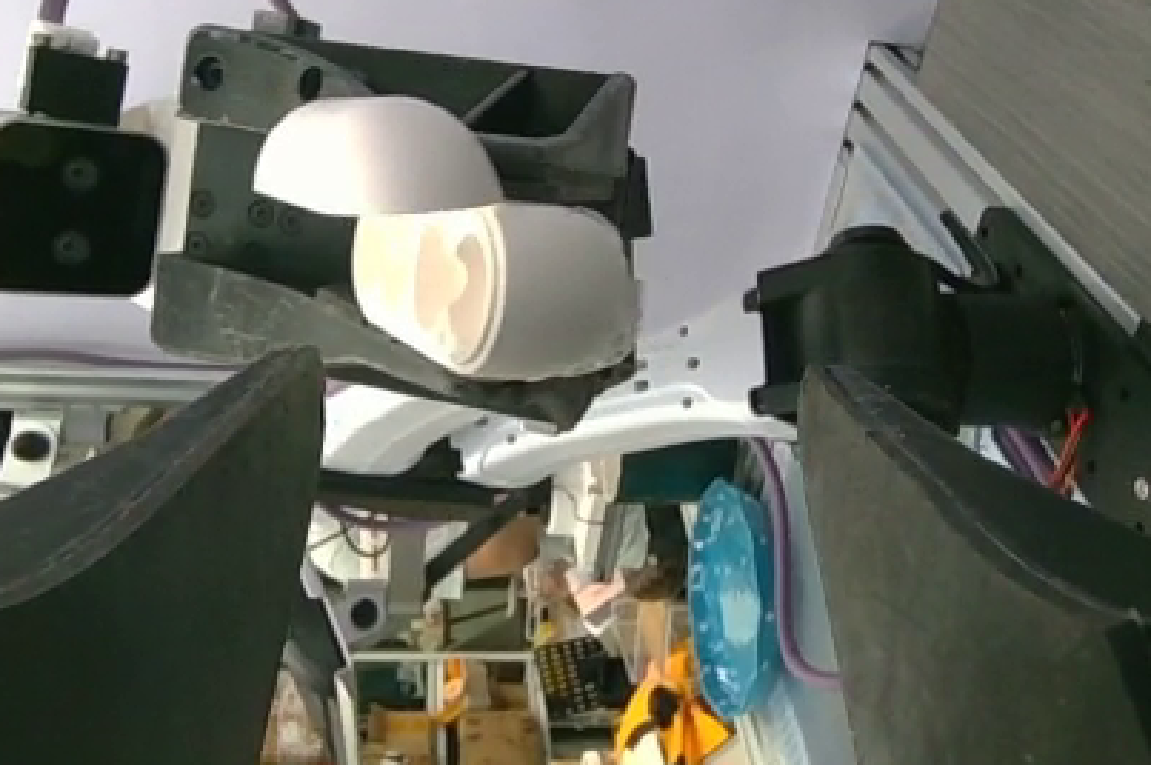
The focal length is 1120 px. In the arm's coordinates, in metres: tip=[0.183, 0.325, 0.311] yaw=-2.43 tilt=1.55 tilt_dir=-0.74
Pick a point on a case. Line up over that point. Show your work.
Case: at (512, 289)
Where the gripper would land: (557, 382)
Error right in the picture ~ 0.012 m, after correcting for the viewing angle (in raw pixels, the point is left of the landing spot)
Error up in the picture ~ 0.006 m
Picture right, in the arm's axes = (cos(yaw), sin(yaw)) = (cos(-2.43), sin(-2.43)) = (-0.757, -0.653)
Picture up, in the arm's axes = (-sin(yaw), cos(yaw)) = (0.653, -0.757)
Move = error right * picture right + error up * picture up = 0.012 * (-0.757, -0.653) + 0.006 * (0.653, -0.757) = (-0.005, -0.012) m
New position = tip + move = (0.183, 0.325) + (-0.005, -0.012) = (0.178, 0.313) m
Length of the move = sqrt((-0.005)**2 + (-0.012)**2) = 0.013 m
Lined up before the move (within 0.02 m)? 0.013 < 0.02, so yes
